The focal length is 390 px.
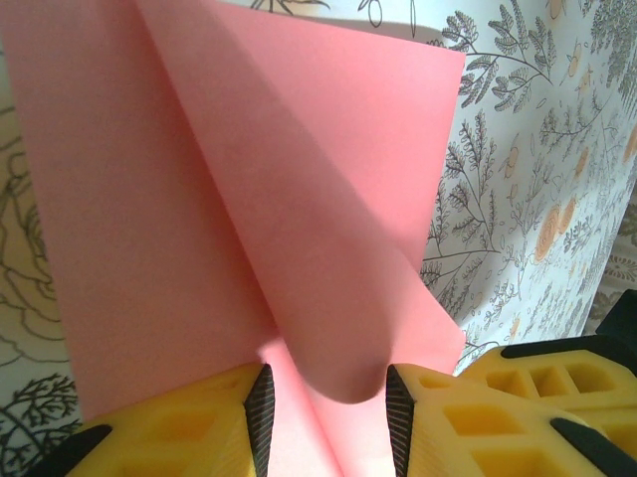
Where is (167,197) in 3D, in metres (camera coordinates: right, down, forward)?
(-0.026, -0.007, 0.064)

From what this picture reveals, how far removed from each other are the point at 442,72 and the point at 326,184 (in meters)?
0.05

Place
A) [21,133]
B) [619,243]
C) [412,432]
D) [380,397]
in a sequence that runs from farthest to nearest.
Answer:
[619,243], [380,397], [412,432], [21,133]

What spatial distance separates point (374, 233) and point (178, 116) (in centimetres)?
5.0

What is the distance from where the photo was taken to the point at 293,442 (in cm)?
11.2

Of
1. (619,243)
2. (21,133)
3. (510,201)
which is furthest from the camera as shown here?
(619,243)

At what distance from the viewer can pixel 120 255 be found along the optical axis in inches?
2.42

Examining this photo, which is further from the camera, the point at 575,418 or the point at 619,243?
the point at 619,243

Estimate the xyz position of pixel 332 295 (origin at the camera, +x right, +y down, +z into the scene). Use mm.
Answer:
(3, 13, 91)

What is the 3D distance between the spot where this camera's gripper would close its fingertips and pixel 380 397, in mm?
26

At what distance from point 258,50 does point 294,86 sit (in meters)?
0.01

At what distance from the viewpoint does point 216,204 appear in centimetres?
7.1

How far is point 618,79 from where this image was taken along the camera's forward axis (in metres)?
0.26

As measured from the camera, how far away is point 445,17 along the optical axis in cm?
10.3

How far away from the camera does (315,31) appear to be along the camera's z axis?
7.4 cm

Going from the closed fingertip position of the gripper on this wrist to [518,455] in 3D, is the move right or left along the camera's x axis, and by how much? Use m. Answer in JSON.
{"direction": "right", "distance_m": 0.028}

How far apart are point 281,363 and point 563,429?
6.1 cm

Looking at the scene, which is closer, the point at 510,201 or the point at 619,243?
the point at 510,201

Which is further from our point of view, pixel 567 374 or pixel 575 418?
pixel 567 374

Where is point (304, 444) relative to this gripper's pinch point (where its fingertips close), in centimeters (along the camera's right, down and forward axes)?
(-0.7, 2.8, 2.3)

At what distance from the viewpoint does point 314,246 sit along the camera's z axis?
0.08m

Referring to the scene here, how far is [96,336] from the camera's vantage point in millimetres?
62

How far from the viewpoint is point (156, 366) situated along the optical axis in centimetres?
7.2

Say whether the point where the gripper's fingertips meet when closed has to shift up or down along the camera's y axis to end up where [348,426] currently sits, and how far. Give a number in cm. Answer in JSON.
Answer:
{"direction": "down", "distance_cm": 2.3}

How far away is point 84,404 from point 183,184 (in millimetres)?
41

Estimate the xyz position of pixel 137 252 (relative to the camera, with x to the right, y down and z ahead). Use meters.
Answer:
(-0.030, 0.002, 0.063)
